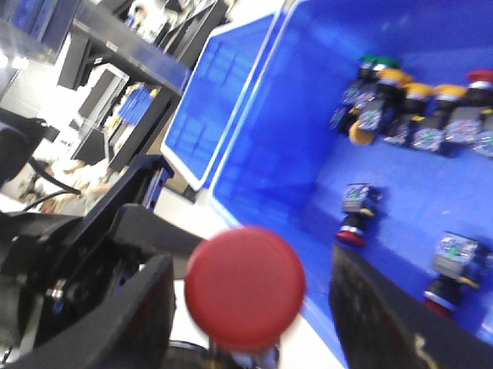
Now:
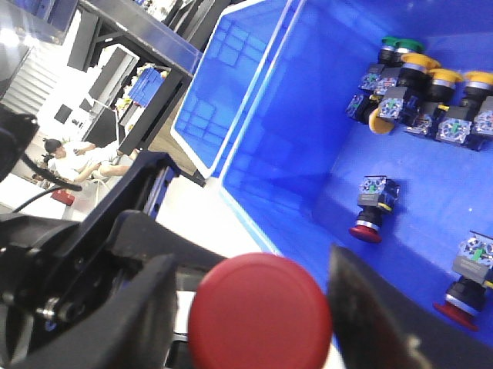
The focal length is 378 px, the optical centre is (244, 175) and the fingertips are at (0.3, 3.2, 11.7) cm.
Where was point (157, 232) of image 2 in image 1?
[155, 222]
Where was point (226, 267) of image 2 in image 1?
[219, 240]
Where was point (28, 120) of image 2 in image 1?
[38, 123]
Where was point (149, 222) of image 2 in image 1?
[147, 213]
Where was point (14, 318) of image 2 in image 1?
[24, 300]
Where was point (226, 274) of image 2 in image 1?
[218, 246]
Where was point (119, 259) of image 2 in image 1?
[120, 248]
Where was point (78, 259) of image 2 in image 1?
[82, 248]
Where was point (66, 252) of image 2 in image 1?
[72, 240]
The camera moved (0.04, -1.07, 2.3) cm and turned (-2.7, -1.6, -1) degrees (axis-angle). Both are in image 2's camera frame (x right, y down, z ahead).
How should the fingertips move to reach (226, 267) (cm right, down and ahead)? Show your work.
In image 1: (219, 240)
Lens distortion: small
Corrected for the turn = (219, 240) rotated by (2.7, 1.6, 1) degrees = (229, 221)
Parallax in y = 221 - 267 = -46 px
Pixels from centre = 221 - 175 = 46 px
Depth = (focal length * move down - pixels from centre * move ahead) / parallax = (378 * (-1.07) - 46 * 2.3) / (-46) = (-404.46 - 105.8) / (-46) = -510.26 / (-46) = 11.1 cm
Right of the camera = (x - centre x) * depth / focal length = (226 - 244) * 11.1 / 378 = -0.5 cm
Down from the camera = (y - centre y) * depth / focal length = (267 - 175) * 11.1 / 378 = 2.7 cm
From the fingertips = (right, down, depth) - fingertips = (-0.5, 2.7, 11.1) - (0.3, 3.2, 11.7) = (-0.8, -0.5, -0.6) cm
Would closing now pinch that exact spot? yes
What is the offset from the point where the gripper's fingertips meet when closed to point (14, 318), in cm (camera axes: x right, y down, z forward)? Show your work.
In image 1: (24, 300)
Lens distortion: small
Corrected for the turn = (24, 300) rotated by (2.7, 1.6, 1) degrees = (39, 275)
Parallax in y = 275 - 318 = -43 px
Pixels from centre = 275 - 175 = 100 px
Depth = (focal length * move down - pixels from centre * move ahead) / parallax = (378 * (-1.07) - 100 * 2.3) / (-43) = (-404.46 - 230) / (-43) = -634.46 / (-43) = 14.8 cm
Right of the camera ~ -8.9 cm
Down from the camera ~ 5.5 cm
From the fingertips = (right, down, depth) - fingertips = (-8.9, 5.5, 14.8) - (0.3, 3.2, 11.7) = (-9.2, 2.3, 3.1) cm
Would closing now pinch that exact spot? no
